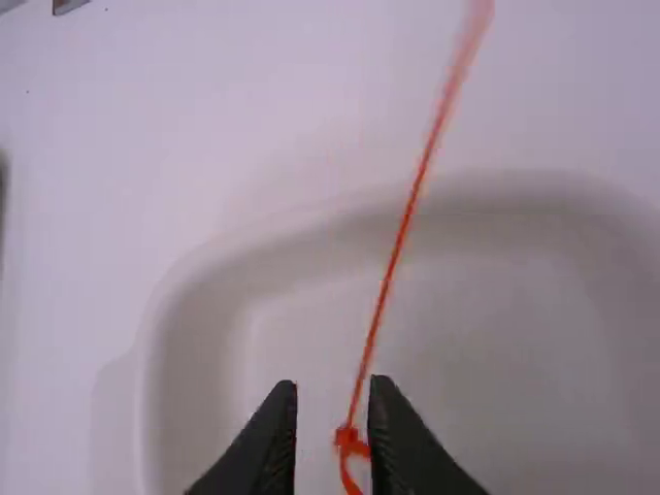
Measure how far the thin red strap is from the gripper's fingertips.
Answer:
~8.7 cm
